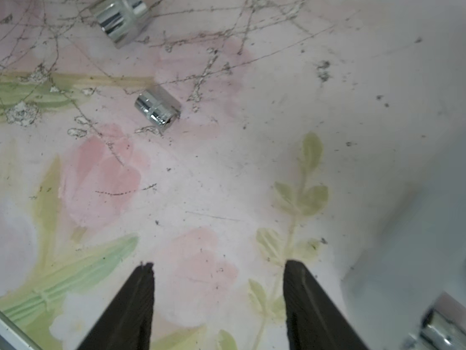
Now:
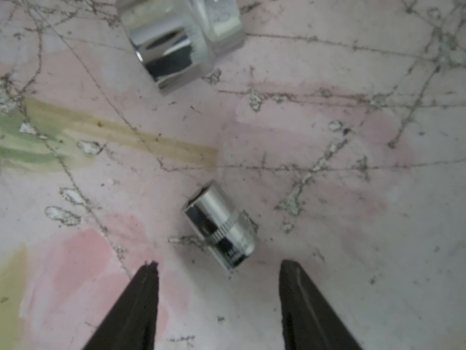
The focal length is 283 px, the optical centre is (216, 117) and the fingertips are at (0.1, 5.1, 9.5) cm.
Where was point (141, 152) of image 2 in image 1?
[114, 87]
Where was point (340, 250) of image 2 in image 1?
[224, 115]
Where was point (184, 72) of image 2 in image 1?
[126, 37]
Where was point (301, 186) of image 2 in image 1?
[198, 86]
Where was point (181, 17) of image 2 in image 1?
[117, 8]
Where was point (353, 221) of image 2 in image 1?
[228, 97]
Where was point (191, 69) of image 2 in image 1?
[129, 35]
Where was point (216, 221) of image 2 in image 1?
[148, 104]
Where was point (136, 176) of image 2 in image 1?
[113, 101]
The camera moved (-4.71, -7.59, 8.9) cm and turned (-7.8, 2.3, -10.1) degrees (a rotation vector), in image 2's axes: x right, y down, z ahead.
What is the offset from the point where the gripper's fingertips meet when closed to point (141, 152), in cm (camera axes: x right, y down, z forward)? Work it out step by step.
Match in image 1: (114, 87)
Lens distortion: small
Corrected for the turn = (114, 87) rotated by (7.8, -2.3, 10.1) degrees = (109, 27)
Parallax in y = 27 - 152 = -125 px
Pixels from centre = 27 - 117 = -90 px
Depth = (focal length * move down - pixels from centre * move ahead) / parallax = (283 * (-7.59) - (-90) * 8.9) / (-125) = (-2147.97 - (-801)) / (-125) = -1346.97 / (-125) = 10.8 cm
Right of the camera = (x - centre x) * depth / focal length = (141 - 216) * 10.8 / 283 = -2.9 cm
Down from the camera = (y - centre y) * depth / focal length = (152 - 117) * 10.8 / 283 = 1.3 cm
Offset = (right, down, depth) - fingertips = (-2.9, 1.3, 10.8) - (0.1, 5.1, 9.5) = (-3.0, -3.8, 1.3) cm
Would closing now pinch that exact spot? no
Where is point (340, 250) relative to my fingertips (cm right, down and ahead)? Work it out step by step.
Match in image 1: (224, 115)
Lens distortion: small
Corrected for the turn = (224, 115) rotated by (7.8, -2.3, 10.1) degrees = (216, 77)
Parallax in y = 77 - 250 = -173 px
Pixels from centre = 77 - 117 = -40 px
Depth = (focal length * move down - pixels from centre * move ahead) / parallax = (283 * (-7.59) - (-40) * 8.9) / (-173) = (-2147.97 - (-356)) / (-173) = -1791.97 / (-173) = 10.4 cm
Right of the camera ≈ 4.5 cm
Down from the camera ≈ 4.5 cm
Offset = (right, down, depth) - fingertips = (4.5, 4.5, 10.4) - (0.1, 5.1, 9.5) = (4.4, -0.6, 0.9) cm
Would closing now pinch that exact spot? maybe
